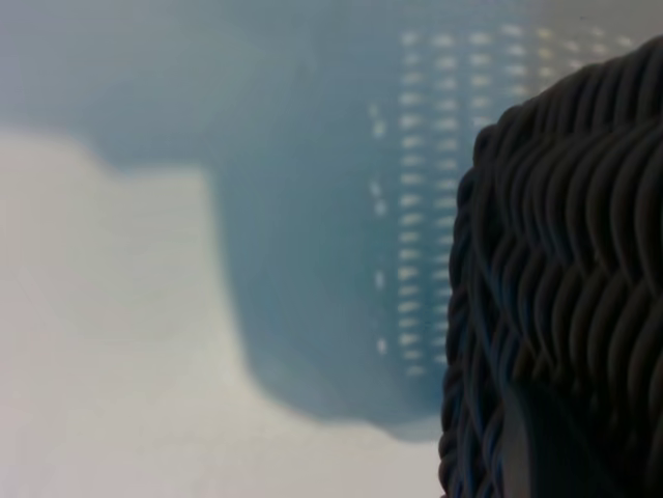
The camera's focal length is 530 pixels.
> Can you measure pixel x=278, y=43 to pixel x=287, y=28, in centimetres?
0.4 centimetres
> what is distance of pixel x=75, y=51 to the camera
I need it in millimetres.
129 millimetres
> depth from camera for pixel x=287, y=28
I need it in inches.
5.6 inches
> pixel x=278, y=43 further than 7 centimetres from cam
yes
